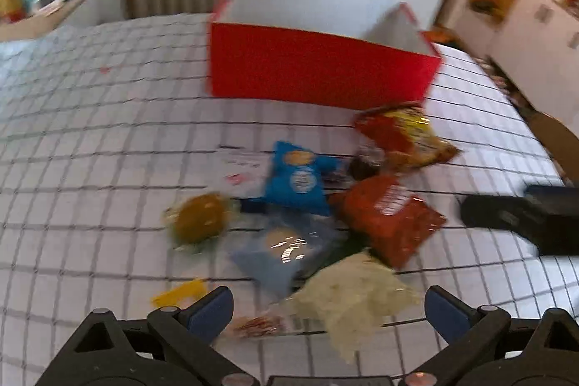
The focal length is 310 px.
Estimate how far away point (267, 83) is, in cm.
35.1
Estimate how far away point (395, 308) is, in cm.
21.8
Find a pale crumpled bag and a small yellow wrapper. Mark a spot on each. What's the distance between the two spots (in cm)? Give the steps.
Pale crumpled bag: at (354, 300), depth ≈ 20.9 cm
Small yellow wrapper: at (179, 292), depth ≈ 20.8 cm
Gap in the image plane ≈ 12.9 cm
Depth gap = 20.9 − 20.8 = 0.1 cm
Distance = √(gap in the image plane² + depth gap²) = √(12.9² + 0.1²) = 12.9 cm
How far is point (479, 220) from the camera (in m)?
0.145
